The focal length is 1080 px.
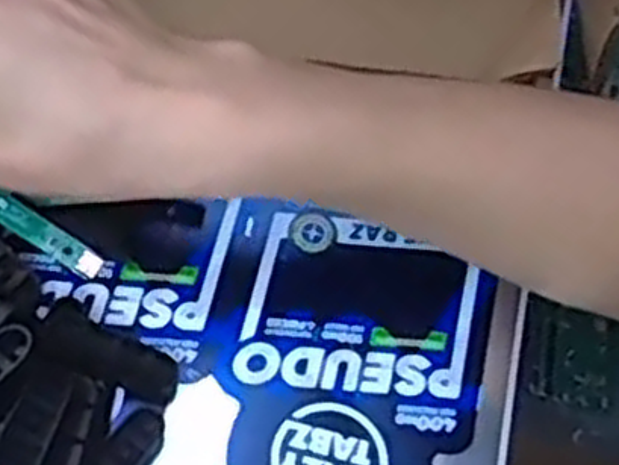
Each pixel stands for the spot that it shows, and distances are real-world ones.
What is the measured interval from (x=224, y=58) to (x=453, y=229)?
0.306 ft

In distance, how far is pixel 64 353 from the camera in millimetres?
379

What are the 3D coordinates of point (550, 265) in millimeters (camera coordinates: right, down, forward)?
(80, 11, 362)

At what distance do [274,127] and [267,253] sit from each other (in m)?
0.10

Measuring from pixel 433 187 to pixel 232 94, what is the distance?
2.76 inches

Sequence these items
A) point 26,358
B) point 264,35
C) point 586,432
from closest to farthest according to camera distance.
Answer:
point 26,358
point 264,35
point 586,432

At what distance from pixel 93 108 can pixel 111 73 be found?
0.01 m

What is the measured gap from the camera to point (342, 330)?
40.3cm

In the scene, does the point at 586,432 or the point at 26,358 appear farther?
the point at 586,432

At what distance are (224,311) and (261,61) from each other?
4.14 inches

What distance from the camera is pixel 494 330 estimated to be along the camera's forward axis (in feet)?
1.33

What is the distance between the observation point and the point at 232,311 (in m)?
0.40

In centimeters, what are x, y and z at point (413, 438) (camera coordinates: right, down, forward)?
(3.7, 7.3, 39.0)

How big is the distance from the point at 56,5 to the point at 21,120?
3.7 centimetres

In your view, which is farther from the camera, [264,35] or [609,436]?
[609,436]

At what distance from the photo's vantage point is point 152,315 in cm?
39.7

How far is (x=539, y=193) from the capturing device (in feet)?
1.12

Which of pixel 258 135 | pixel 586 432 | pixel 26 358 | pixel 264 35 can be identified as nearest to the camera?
pixel 258 135

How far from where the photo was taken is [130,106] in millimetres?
321

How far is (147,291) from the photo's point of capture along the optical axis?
0.40 m

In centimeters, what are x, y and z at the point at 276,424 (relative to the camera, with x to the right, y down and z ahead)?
(-1.2, 6.8, 38.6)

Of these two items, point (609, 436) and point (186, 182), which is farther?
point (609, 436)

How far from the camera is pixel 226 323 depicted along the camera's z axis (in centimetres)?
40.0
